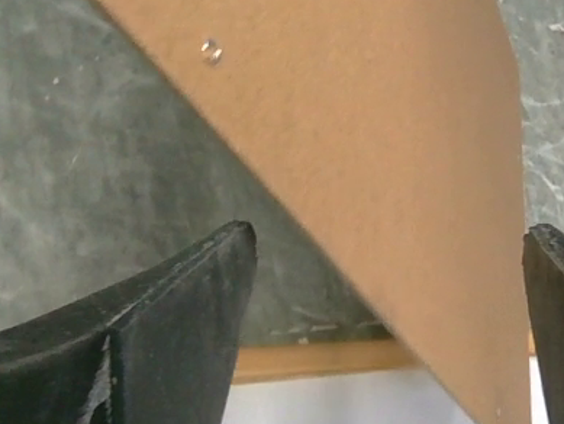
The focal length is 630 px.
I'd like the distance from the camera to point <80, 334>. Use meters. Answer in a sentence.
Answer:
From the viewpoint of this photo, point <80, 334> is 0.090 meters away.
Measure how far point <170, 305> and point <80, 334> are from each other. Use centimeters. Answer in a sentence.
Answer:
The actual distance between point <170, 305> and point <80, 334> is close to 1.9 centimeters.
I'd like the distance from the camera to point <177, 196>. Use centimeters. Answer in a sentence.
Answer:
The z-distance from the camera to point <177, 196> is 38.9 centimeters.
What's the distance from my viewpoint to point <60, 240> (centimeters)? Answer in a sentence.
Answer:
The camera sees point <60, 240> at a depth of 37.0 centimeters.
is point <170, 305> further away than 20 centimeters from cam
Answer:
no
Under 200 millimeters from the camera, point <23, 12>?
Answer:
no
